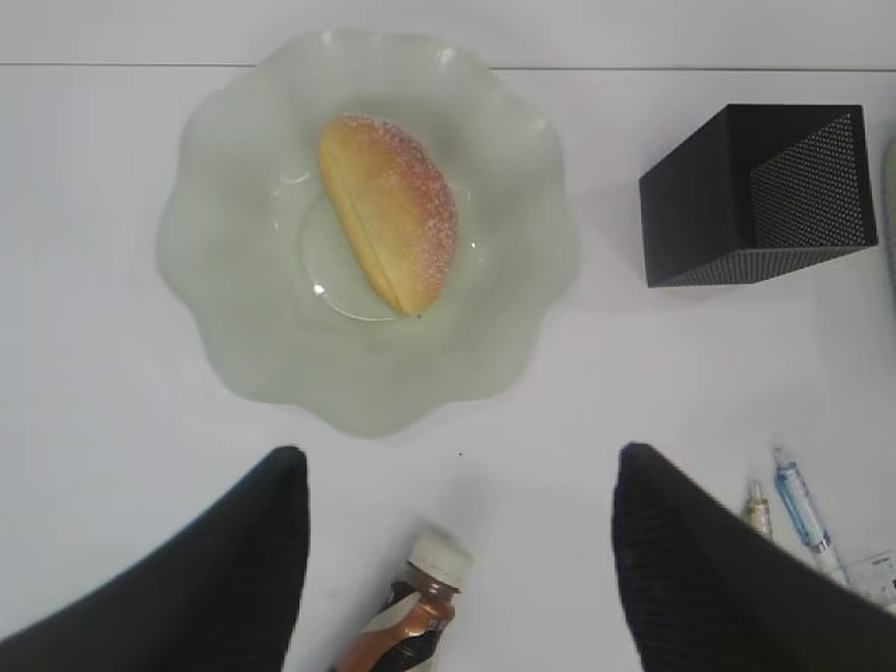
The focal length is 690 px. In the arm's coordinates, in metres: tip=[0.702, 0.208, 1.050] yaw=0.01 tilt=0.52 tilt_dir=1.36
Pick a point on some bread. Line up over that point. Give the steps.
Bread: at (389, 195)
Going straight down, the gripper lands at: (392, 436)
Error right in the image ≈ -0.006 m
Error up in the image ≈ 0.126 m
Image right, in the arm's axes = (cos(yaw), sin(yaw)) = (cos(0.01), sin(0.01)) = (1.000, 0.010)
Image up, in the arm's axes = (-sin(yaw), cos(yaw)) = (-0.010, 1.000)
Move = error right × image right + error up × image up = -0.006 × (1.000, 0.010) + 0.126 × (-0.010, 1.000) = (-0.007, 0.126) m
Goal = tip + move = (0.702, 0.208) + (-0.007, 0.126) = (0.695, 0.334) m
Length of the move = √((-0.007)² + 0.126²) = 0.126 m
Lined up before the move (within 0.02 m)? 0.126 ≥ 0.02, so no
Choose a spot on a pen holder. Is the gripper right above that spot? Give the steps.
Pen holder: at (760, 196)
Going straight down, the gripper lands at: (392, 436)
Error right in the image ≈ 0.221 m
Error up in the image ≈ 0.147 m
Image right, in the arm's axes = (cos(yaw), sin(yaw)) = (cos(0.01), sin(0.01)) = (1.000, 0.010)
Image up, in the arm's axes = (-sin(yaw), cos(yaw)) = (-0.010, 1.000)
Move = error right × image right + error up × image up = 0.221 × (1.000, 0.010) + 0.147 × (-0.010, 1.000) = (0.220, 0.149) m
Goal = tip + move = (0.702, 0.208) + (0.220, 0.149) = (0.922, 0.357) m
Length of the move = √(0.220² + 0.149²) = 0.266 m
Lined up (within 0.02 m)? 0.266 ≥ 0.02, so no
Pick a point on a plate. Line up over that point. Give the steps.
Plate: at (254, 252)
Going straight down, the gripper lands at: (392, 436)
Error right in the image ≈ -0.081 m
Error up in the image ≈ 0.104 m
Image right, in the arm's axes = (cos(yaw), sin(yaw)) = (cos(0.01), sin(0.01)) = (1.000, 0.010)
Image up, in the arm's axes = (-sin(yaw), cos(yaw)) = (-0.010, 1.000)
Move = error right × image right + error up × image up = -0.081 × (1.000, 0.010) + 0.104 × (-0.010, 1.000) = (-0.082, 0.103) m
Goal = tip + move = (0.702, 0.208) + (-0.082, 0.103) = (0.620, 0.311) m
Length of the move = √((-0.082)² + 0.103²) = 0.132 m
Lined up before the move (within 0.02 m)? 0.132 ≥ 0.02, so no
